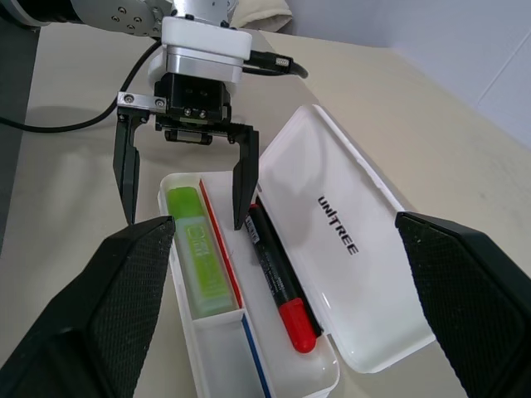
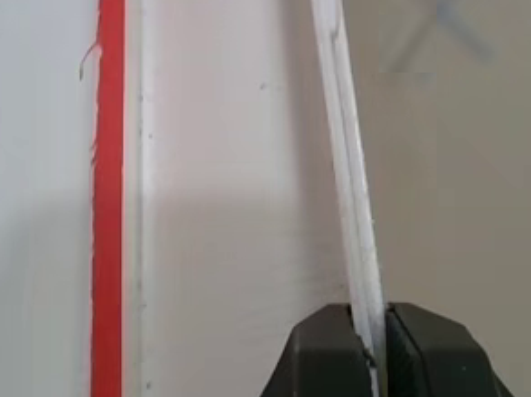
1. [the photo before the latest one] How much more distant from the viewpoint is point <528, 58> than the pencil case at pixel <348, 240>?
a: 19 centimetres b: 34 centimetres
b
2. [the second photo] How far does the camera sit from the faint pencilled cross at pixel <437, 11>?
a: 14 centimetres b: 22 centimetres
a
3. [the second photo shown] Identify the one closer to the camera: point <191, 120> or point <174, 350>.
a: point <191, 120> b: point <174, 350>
b
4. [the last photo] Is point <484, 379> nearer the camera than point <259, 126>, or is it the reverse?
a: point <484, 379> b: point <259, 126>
a
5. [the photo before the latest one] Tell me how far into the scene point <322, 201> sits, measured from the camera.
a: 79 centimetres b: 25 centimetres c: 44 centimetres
b
